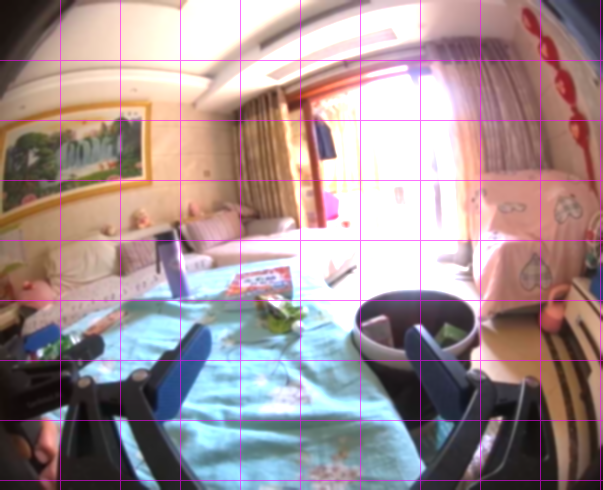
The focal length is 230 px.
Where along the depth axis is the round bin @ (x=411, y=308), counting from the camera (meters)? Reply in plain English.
The camera is 0.40 metres from the round bin @ (x=411, y=308).
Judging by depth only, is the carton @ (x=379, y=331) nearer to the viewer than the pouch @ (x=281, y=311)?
yes
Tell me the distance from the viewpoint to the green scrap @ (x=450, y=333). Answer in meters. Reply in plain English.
The camera is 0.29 metres from the green scrap @ (x=450, y=333).
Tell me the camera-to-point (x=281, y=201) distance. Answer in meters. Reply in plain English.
Somewhere near 2.73 metres.
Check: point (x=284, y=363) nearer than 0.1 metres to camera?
no
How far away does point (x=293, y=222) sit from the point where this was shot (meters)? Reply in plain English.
2.62 metres or so.
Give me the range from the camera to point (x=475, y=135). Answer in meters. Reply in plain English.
1.38 metres, roughly.
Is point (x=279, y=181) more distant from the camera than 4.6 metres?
no
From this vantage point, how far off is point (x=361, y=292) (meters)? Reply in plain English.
That's 1.68 metres.
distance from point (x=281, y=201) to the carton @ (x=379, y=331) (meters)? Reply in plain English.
Best guess: 2.56 metres.
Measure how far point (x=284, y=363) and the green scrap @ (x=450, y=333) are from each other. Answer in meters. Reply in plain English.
Approximately 0.25 metres.
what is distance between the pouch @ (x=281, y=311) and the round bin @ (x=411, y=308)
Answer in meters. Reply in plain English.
It's about 0.25 metres.
